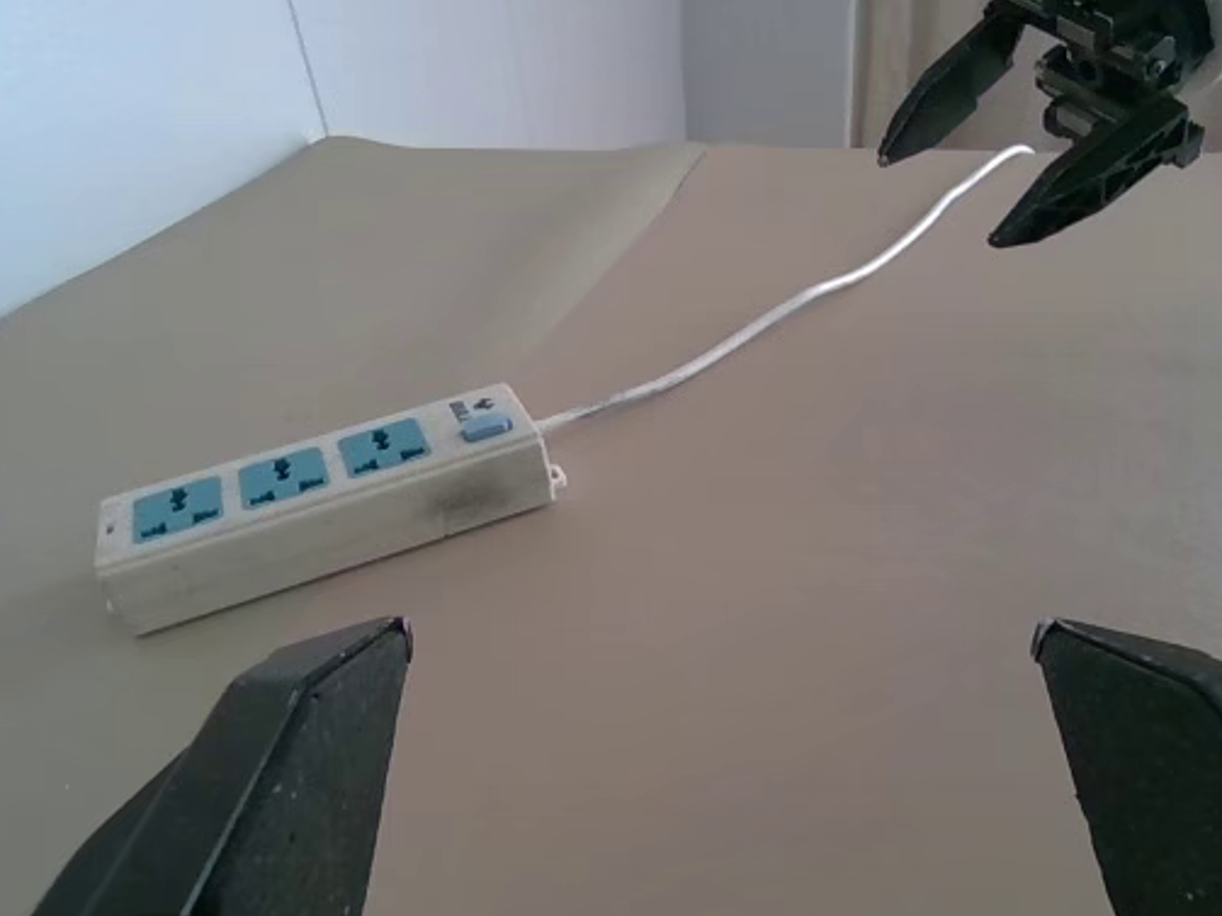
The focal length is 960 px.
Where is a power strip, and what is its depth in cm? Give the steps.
Pixel: (205, 540)
Endpoints: (97, 574), (540, 436)
Size in the image = √((540 − 97)² + (574 − 436)²) = 464 px
Actual size ≈ 17.2 cm
Distance from the camera = focal length × actual size / size in the image = 960 × 17.2 / 464 = 35.6 cm
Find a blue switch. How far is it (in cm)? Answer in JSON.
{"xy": [479, 428], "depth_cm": 38.7}
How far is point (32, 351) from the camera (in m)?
0.593
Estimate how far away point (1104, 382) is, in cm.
43.4
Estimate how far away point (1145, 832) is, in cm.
8.3
